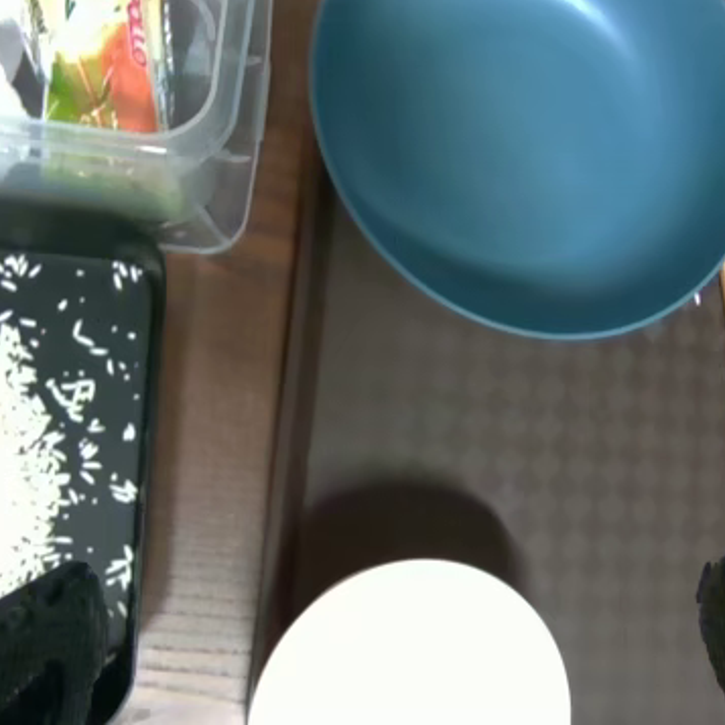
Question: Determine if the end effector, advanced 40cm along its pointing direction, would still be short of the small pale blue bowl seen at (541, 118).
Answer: nope

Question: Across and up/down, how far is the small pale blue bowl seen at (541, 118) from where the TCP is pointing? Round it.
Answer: 7cm right; 4cm up

